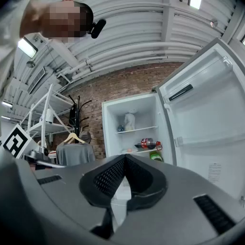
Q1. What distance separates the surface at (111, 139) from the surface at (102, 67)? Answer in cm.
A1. 140.8 centimetres

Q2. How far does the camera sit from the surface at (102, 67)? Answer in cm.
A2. 121.0 centimetres

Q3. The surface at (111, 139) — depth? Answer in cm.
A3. 58.2 centimetres

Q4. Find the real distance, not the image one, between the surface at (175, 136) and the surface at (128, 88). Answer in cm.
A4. 113.0 centimetres

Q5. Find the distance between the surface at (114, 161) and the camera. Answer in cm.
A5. 8.7 centimetres

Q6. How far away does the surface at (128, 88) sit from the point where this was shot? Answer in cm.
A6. 121.3 centimetres

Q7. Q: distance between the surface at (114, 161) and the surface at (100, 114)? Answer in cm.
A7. 124.3 centimetres

